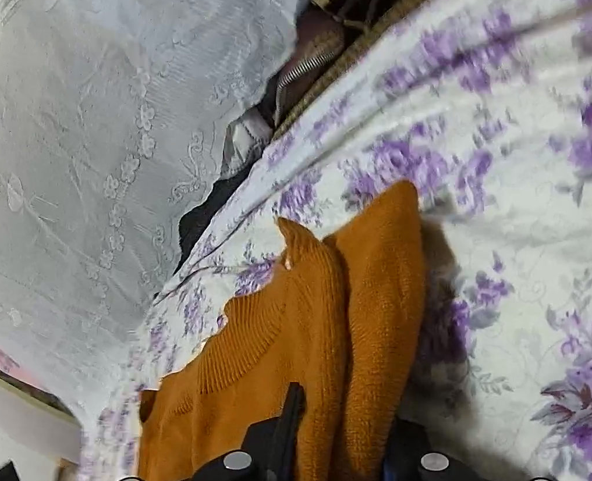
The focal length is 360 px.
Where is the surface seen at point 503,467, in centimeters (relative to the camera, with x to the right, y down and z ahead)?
(5.0, 5.4, 6.3)

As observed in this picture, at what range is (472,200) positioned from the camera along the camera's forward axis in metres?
0.125

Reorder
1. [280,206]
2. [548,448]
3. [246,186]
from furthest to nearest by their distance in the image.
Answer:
[246,186] > [280,206] > [548,448]

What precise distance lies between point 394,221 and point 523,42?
0.112 metres

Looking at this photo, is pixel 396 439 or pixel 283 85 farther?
pixel 283 85

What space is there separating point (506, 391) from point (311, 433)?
5.3 centimetres

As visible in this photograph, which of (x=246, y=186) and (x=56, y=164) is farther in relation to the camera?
(x=56, y=164)

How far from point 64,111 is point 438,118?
619 millimetres

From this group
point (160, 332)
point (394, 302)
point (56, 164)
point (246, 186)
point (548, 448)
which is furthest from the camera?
point (56, 164)

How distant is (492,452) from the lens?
0.223ft

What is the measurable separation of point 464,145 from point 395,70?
0.278 feet

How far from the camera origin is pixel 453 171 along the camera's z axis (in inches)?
5.57

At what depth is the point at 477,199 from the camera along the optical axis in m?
0.122

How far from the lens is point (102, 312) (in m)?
0.794

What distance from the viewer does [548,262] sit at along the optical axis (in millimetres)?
82

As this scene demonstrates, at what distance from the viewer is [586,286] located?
6.8 cm

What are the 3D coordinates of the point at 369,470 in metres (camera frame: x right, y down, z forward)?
(0.018, 0.058, 0.076)

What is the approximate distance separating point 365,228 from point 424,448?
8.2 centimetres

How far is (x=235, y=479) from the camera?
0.066 metres

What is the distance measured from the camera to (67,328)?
82.5 centimetres

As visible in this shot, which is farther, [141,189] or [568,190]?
[141,189]

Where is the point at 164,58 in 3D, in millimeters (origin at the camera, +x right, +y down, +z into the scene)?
(-189, -264, 439)

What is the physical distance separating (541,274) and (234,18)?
450 mm
